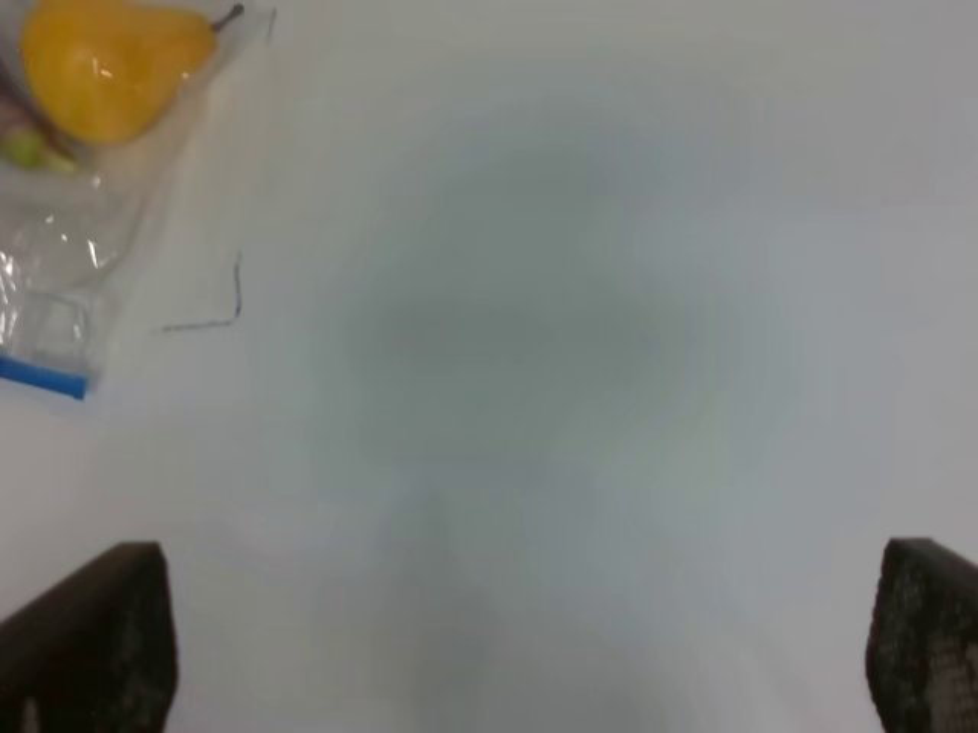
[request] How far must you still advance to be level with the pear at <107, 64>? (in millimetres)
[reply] Around 367mm
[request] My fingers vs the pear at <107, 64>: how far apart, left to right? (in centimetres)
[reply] Left: 18cm
